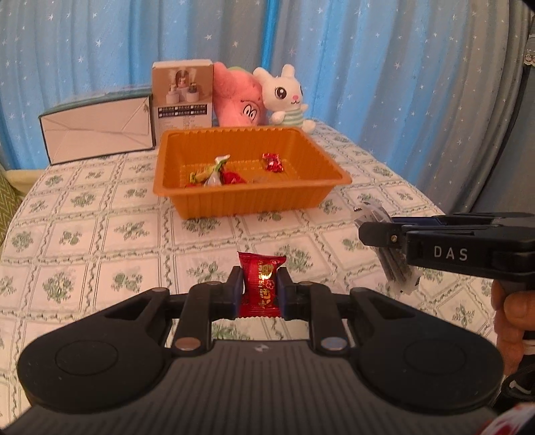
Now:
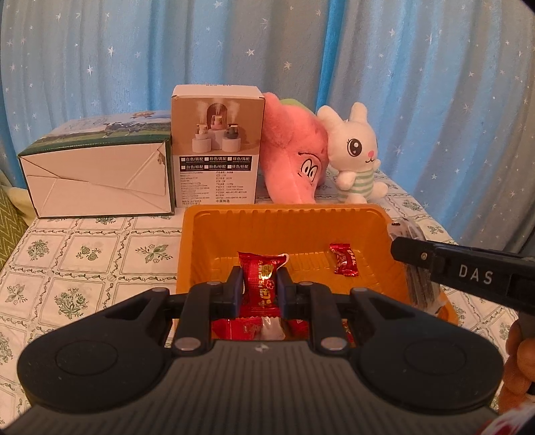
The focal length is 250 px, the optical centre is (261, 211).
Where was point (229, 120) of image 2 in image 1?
[190, 81]
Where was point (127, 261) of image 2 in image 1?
[123, 174]
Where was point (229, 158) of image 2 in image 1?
[191, 106]
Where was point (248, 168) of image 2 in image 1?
[205, 112]
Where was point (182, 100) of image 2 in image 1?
[159, 69]
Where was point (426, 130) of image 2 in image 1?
[361, 86]
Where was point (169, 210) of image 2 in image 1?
[151, 145]
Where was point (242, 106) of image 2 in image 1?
[198, 70]
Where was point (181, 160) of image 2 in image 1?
[159, 110]
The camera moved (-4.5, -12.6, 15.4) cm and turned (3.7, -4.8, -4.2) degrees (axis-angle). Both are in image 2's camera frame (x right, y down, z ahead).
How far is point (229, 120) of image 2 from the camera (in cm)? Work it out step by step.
In image 1: (190, 81)
Lens distortion: too large to triangulate
Estimated depth ≈ 34.0 cm
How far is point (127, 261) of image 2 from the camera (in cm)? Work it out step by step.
In image 1: (123, 174)
Lens distortion: too large to triangulate
Estimated depth ≈ 29.4 cm
